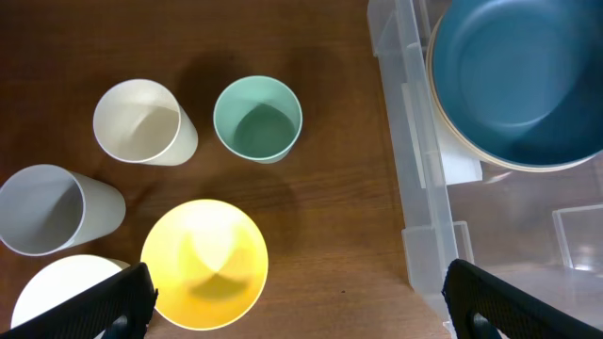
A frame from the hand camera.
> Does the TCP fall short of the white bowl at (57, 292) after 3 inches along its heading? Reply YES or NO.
YES.
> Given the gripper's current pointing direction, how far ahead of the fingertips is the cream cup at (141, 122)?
9.6 inches.
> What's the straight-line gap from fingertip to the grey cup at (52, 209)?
13.0 inches.
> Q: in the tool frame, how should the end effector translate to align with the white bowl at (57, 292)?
9.5 inches left, 6.6 inches down.
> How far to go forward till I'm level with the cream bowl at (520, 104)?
10.3 inches.
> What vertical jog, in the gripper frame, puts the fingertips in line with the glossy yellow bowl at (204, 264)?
6.4 inches down.
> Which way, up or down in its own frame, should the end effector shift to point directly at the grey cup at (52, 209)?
Down.
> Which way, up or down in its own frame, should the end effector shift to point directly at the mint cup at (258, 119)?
Down.
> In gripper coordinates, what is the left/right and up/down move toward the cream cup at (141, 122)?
6.7 inches left, 1.0 inches down.
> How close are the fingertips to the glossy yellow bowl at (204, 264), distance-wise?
10.4 inches.
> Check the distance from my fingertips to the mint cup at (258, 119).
10.9 inches.
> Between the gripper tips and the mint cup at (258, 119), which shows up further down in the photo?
The gripper tips.
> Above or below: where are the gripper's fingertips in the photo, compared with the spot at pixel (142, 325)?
Above.
